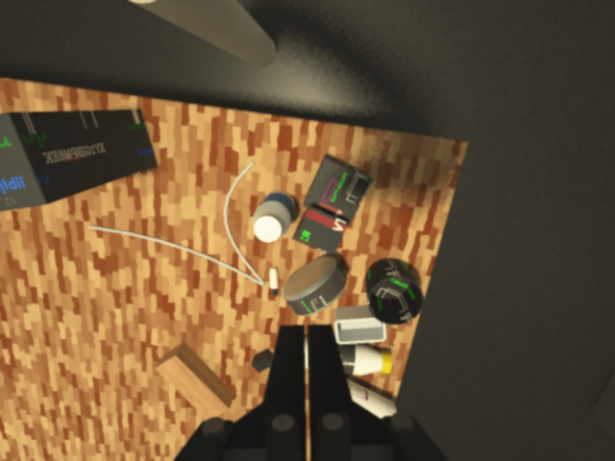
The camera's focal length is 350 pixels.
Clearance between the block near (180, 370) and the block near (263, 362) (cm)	7.7 cm
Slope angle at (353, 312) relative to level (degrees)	90°
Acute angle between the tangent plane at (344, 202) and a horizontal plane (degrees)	0°
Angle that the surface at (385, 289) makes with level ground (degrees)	0°
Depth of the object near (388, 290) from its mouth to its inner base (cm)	6.0 cm
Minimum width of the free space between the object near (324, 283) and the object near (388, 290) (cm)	2.9 cm
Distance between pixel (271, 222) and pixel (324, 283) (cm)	10.3 cm
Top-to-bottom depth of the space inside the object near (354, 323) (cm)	3.0 cm
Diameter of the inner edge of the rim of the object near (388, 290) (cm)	6.7 cm
